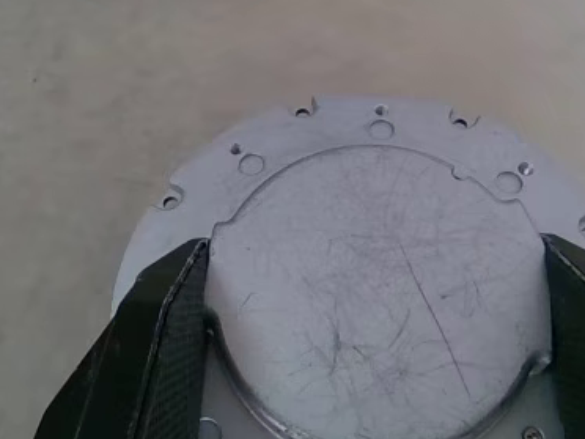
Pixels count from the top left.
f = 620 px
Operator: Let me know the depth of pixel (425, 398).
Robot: 9.1 centimetres
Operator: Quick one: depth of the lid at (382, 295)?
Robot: 10.0 centimetres
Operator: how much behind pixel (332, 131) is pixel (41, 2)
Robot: 8.3 centimetres
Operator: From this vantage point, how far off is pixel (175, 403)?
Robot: 8.0 centimetres
